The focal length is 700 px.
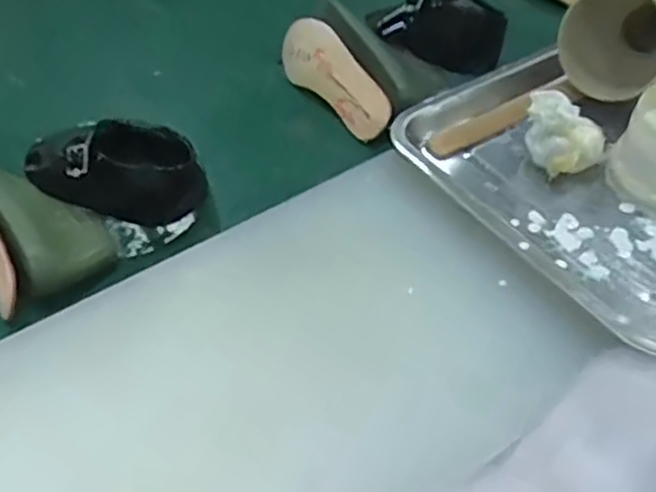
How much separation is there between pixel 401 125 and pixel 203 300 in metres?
0.21

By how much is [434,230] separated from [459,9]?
0.938 feet

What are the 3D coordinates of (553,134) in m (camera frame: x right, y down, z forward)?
(0.162, -0.080, 0.502)

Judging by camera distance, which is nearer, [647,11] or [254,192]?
[647,11]

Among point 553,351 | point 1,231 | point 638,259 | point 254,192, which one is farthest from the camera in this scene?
point 254,192

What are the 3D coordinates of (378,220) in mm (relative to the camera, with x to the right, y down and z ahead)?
(35, -18, 490)

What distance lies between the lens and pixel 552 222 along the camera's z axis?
491mm

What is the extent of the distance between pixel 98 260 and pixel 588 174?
0.37 meters

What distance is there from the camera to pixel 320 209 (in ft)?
1.64

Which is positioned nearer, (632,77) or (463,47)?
(632,77)

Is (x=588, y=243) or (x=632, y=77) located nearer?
(x=588, y=243)

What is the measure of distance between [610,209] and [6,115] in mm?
599

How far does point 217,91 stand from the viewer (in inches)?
28.19

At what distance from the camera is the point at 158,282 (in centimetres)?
47.6

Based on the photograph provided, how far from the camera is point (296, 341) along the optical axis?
0.45m

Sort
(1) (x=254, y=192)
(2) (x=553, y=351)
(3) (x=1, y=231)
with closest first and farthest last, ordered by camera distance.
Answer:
(2) (x=553, y=351), (3) (x=1, y=231), (1) (x=254, y=192)

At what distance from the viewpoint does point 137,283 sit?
47.9cm

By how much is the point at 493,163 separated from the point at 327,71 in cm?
22.1

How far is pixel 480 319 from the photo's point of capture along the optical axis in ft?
1.43

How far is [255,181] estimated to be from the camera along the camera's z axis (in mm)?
659

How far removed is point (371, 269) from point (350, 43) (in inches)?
11.49

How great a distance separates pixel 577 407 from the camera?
229 mm

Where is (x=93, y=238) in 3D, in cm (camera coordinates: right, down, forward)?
(-18.5, -0.6, 55.1)
